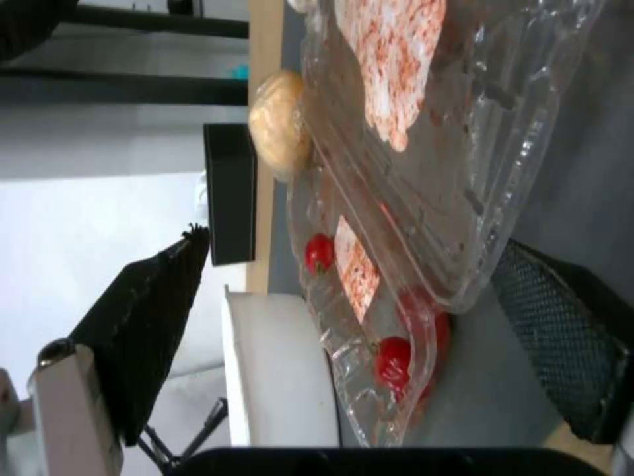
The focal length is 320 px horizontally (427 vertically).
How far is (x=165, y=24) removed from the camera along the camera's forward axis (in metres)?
1.123

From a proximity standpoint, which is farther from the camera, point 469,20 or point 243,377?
point 243,377

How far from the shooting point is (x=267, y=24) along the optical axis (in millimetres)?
485

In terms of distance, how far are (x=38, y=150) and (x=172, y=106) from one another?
1.049 feet

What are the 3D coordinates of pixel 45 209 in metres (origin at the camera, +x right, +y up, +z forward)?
(-0.572, 0.042, 0.665)

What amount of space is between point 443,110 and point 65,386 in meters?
0.150

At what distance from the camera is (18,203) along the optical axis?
643mm

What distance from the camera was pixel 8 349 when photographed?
2.553 ft

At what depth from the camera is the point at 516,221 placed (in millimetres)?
127

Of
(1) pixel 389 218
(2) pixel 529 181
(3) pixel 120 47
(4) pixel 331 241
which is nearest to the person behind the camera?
(2) pixel 529 181

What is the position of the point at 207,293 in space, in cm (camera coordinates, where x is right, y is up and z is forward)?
(-31.4, -11.9, 90.3)

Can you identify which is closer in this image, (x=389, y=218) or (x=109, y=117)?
(x=389, y=218)

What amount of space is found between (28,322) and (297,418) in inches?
32.79

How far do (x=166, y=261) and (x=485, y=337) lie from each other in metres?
0.135

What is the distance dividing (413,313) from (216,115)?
2.906 feet

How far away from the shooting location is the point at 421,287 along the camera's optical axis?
0.153 m

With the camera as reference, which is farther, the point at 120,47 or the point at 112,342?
the point at 120,47

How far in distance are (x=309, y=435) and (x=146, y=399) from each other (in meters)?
0.232

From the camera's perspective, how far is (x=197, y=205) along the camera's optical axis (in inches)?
27.79

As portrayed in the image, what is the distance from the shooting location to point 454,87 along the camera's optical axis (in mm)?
140

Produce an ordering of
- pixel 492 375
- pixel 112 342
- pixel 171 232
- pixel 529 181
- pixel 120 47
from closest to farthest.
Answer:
pixel 112 342 → pixel 529 181 → pixel 492 375 → pixel 171 232 → pixel 120 47

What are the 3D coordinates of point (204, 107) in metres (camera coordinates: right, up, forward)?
(-0.331, 0.282, 0.930)

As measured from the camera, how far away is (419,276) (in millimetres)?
156
